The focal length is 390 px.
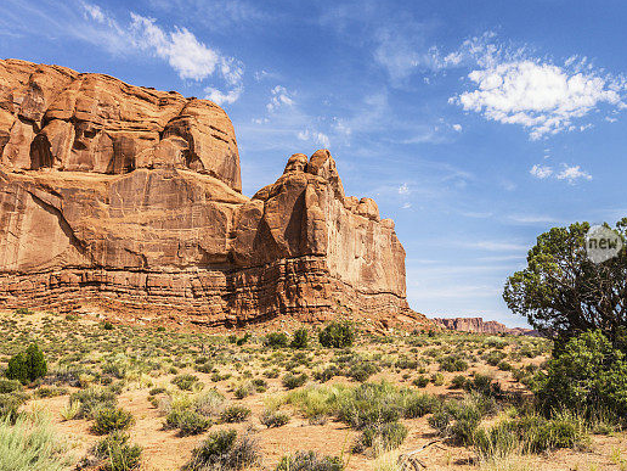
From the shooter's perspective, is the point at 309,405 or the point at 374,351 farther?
the point at 374,351

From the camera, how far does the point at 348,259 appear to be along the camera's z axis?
54847 millimetres

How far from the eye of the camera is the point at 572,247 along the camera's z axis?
11.7m

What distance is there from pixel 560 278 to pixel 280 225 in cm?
3848

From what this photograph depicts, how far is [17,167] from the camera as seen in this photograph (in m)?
54.1

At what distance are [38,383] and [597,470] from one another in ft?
63.2

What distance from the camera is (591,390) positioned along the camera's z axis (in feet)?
28.9

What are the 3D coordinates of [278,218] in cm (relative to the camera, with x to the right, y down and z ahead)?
(-371, -196, 4846)

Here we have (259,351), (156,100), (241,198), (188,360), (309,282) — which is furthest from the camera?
(156,100)

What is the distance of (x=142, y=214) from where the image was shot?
51003 mm

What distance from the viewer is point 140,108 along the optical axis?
201ft

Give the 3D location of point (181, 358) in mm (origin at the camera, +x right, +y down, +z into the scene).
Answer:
(-7956, 7754, 25729)

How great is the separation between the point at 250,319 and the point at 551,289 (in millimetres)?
39126

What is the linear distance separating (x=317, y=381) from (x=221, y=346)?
55.3 ft

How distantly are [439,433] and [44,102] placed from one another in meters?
66.3

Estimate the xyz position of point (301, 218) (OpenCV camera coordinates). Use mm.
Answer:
(-934, -1952, 47623)

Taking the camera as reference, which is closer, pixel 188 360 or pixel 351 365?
pixel 351 365

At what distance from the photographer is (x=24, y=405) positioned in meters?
13.3

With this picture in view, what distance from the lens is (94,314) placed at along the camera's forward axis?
45.3 metres

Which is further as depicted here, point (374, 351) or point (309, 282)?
point (309, 282)

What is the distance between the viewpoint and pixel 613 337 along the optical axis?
35.1 feet

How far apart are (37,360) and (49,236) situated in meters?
37.8

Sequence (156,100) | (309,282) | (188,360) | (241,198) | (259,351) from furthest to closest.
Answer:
(156,100) > (241,198) > (309,282) > (259,351) > (188,360)
